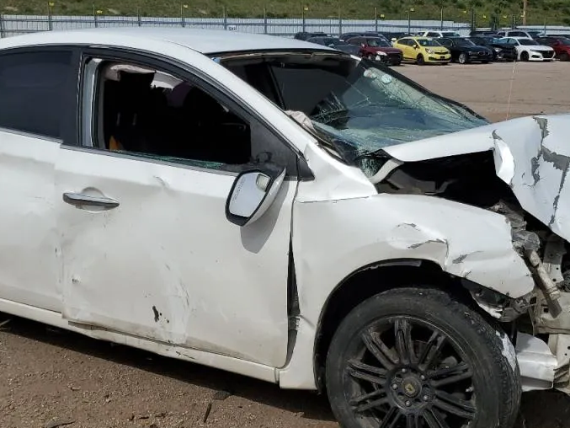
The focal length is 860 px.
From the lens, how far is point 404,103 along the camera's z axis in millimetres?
4796

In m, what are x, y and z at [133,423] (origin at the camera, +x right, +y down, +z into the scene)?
(-0.71, 0.98, 4.01)

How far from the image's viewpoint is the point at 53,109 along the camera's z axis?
14.4ft

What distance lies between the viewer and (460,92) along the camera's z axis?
23.3m

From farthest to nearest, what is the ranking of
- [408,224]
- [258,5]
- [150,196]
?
[258,5] > [150,196] > [408,224]

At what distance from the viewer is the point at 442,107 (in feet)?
16.2

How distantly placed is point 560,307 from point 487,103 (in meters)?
16.9

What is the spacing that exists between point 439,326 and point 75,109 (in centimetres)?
214

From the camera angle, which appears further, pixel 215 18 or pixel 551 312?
pixel 215 18

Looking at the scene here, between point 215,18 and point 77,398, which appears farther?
point 215,18

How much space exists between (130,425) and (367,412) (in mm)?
1152

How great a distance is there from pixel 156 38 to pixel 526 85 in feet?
77.6

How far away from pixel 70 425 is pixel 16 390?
52cm

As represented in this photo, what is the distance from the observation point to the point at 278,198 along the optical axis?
3583 millimetres

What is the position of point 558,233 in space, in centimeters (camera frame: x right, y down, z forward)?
(108, 8, 335)

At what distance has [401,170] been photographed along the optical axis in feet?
11.8

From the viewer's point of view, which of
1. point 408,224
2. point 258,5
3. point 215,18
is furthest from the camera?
point 258,5

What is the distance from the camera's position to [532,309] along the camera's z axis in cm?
337

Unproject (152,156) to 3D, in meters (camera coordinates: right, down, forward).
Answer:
(-0.62, -0.27, 4.06)

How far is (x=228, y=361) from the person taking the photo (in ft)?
12.6

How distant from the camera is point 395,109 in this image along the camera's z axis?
466cm

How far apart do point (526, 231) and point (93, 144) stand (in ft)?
6.88
